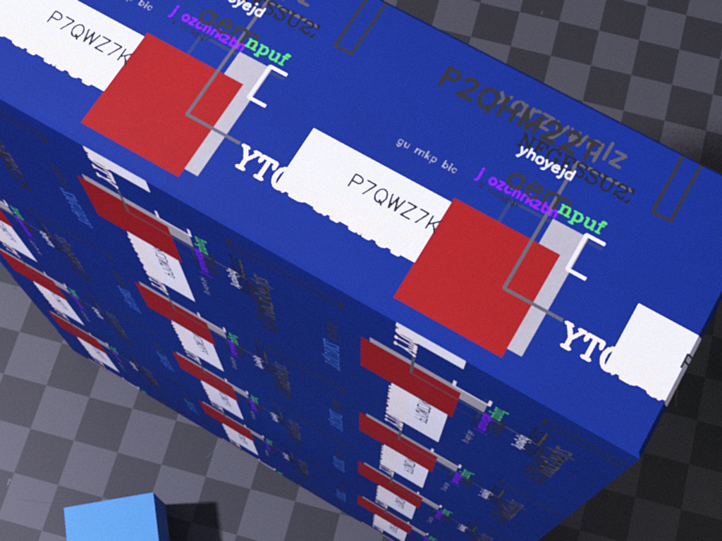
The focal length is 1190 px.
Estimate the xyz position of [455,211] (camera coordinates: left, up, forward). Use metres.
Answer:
(-0.017, 0.010, 0.209)

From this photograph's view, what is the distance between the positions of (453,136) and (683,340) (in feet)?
0.177

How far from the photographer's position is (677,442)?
1.582ft

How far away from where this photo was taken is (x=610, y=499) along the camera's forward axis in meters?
0.475

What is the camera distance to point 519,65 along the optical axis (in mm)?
539

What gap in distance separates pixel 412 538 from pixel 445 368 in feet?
0.761

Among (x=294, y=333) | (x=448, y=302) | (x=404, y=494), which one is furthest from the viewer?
(x=404, y=494)

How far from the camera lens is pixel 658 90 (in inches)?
21.06

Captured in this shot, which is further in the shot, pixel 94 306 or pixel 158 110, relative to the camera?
pixel 94 306

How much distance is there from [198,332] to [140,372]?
137 millimetres

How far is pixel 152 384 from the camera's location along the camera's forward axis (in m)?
0.451

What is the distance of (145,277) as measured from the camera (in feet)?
0.933

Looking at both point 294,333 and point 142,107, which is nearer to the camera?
point 142,107

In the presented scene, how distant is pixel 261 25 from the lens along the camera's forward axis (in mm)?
221

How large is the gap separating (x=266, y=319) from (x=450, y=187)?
6.2cm

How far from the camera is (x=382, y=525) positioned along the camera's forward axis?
442mm

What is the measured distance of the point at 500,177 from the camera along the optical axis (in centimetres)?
21.1

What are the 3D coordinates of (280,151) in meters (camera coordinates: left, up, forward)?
(0.014, 0.021, 0.213)

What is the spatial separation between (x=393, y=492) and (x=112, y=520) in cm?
13.0

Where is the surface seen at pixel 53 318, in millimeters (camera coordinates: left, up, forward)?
(113, -18, 439)

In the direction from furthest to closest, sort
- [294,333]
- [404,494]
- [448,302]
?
[404,494] → [294,333] → [448,302]

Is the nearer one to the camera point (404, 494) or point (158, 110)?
point (158, 110)

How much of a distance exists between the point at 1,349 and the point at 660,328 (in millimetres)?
354
